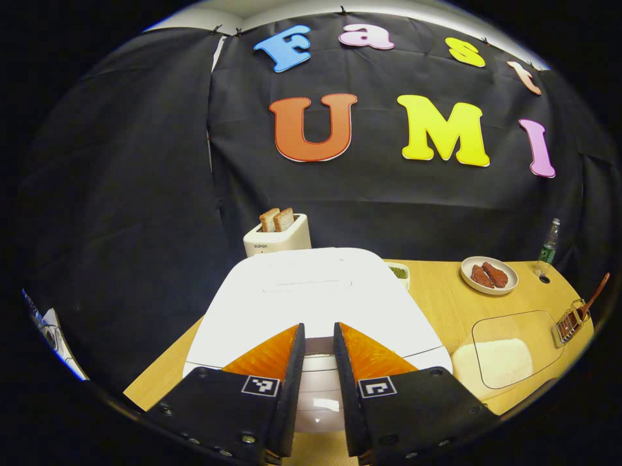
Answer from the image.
what depth is pixel x=363, y=112 at
about 21.4 inches
How far does the camera sit from pixel x=497, y=200?
about 19.2 inches
Give me the range from the camera to pixel x=452, y=327.
about 11.5 inches
Quick one: pixel x=418, y=378 or pixel x=238, y=99, which is farther out from the camera?
pixel x=238, y=99
How distant is pixel x=467, y=354 from pixel x=497, y=200?
about 24.3 inches
What's the distance from my viewpoint to pixel x=210, y=274?
about 28.4 inches
How far back from the lens is pixel x=467, y=354?
about 7.1 inches
